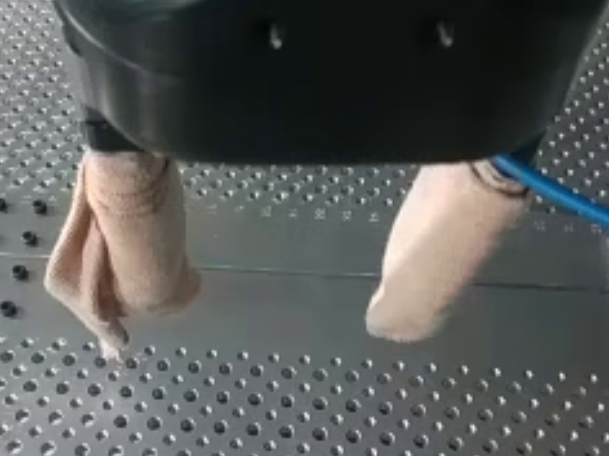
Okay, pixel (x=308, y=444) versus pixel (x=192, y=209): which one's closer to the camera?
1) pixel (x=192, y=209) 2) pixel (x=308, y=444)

2

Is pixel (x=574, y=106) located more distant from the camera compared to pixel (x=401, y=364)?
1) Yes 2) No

1

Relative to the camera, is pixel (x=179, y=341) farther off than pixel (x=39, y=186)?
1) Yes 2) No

2

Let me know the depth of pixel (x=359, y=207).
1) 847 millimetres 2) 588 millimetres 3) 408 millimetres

2

